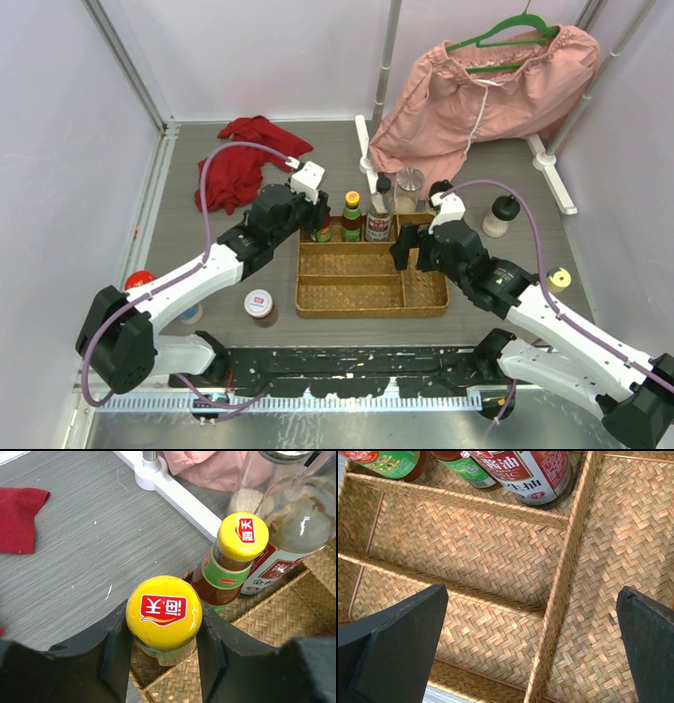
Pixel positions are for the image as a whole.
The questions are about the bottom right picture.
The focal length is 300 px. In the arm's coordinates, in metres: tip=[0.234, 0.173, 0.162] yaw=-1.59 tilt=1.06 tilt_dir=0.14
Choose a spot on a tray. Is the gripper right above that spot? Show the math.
Tray: pixel (652, 525)
Where the gripper would land: (572, 598)
Gap right in the picture ~ 0.077 m
Gap up in the picture ~ 0.066 m
Picture right, in the arm's axes = (cos(yaw), sin(yaw)) = (cos(-1.59), sin(-1.59)) = (-0.019, -1.000)
Picture up, in the arm's axes = (-sin(yaw), cos(yaw)) = (1.000, -0.019)
Move = gap right * picture right + gap up * picture up = 0.077 * (-0.019, -1.000) + 0.066 * (1.000, -0.019) = (0.065, -0.078) m
Goal = tip + move = (0.234, 0.173) + (0.065, -0.078) = (0.299, 0.095) m
Distance to move = sqrt(0.065**2 + (-0.078)**2) = 0.102 m
Lined up (within 0.02 m)? 0.102 >= 0.02, so no
